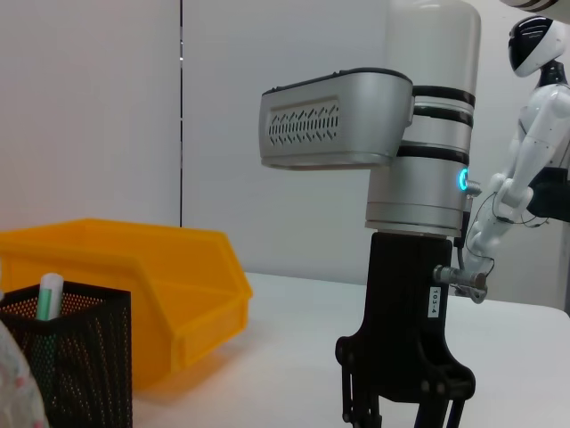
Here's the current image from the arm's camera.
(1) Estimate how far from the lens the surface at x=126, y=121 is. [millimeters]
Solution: Its depth is about 760 millimeters.
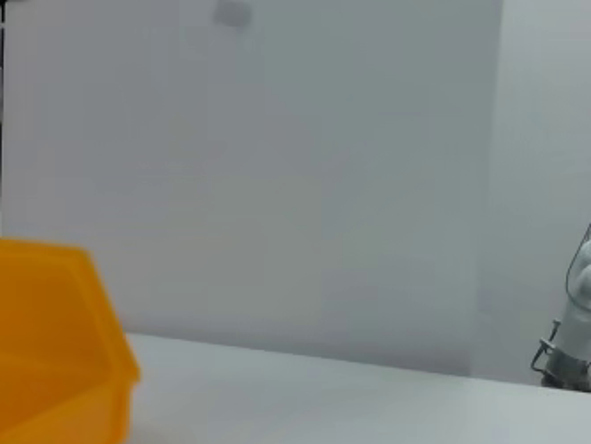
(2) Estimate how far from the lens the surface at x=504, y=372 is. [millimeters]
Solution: Its depth is about 2574 millimeters.
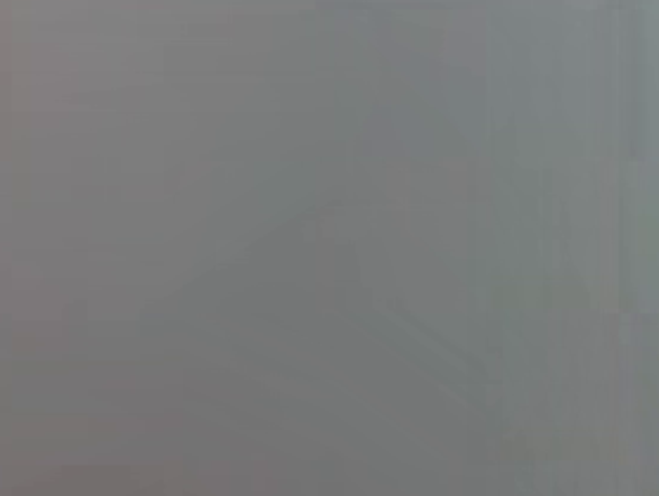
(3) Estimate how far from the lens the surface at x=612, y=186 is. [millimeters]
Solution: Its depth is about 509 millimeters.
